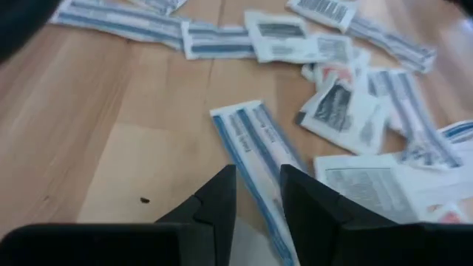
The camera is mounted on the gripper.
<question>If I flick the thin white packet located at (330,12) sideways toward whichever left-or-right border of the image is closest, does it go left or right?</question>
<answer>right</answer>
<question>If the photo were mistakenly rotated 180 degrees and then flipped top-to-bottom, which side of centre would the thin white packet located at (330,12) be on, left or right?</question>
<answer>left</answer>
